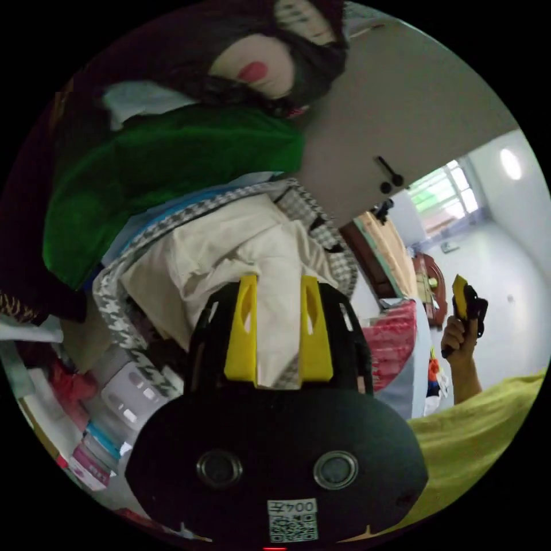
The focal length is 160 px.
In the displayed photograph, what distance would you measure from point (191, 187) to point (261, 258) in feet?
0.725

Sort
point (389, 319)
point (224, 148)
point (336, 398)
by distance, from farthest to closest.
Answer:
point (389, 319), point (224, 148), point (336, 398)

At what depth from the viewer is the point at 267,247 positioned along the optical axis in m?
0.350

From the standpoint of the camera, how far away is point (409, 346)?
82.1 cm

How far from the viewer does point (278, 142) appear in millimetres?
337

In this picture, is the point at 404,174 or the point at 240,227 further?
the point at 404,174

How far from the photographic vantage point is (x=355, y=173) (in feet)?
2.229

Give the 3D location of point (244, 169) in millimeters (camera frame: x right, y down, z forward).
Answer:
(-84, -279, 343)

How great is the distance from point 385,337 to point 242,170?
132.2cm

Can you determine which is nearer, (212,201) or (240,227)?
(212,201)

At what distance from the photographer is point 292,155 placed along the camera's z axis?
1.378 ft

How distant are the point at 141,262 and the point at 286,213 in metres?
0.416

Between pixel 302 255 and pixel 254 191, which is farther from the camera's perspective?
pixel 302 255

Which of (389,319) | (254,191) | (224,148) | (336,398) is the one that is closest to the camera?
(336,398)

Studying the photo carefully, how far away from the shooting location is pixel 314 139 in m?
0.657

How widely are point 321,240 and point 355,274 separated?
149mm

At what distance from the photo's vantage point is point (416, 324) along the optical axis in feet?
2.854

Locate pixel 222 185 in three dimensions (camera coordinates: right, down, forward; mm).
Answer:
(-136, -235, 344)

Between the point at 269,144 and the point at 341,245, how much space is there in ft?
1.159

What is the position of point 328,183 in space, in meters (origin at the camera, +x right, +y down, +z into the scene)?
(0.287, -0.558, 0.804)

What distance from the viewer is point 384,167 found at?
0.576 metres

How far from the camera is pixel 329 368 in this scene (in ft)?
0.204

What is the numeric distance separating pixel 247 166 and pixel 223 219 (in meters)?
0.172
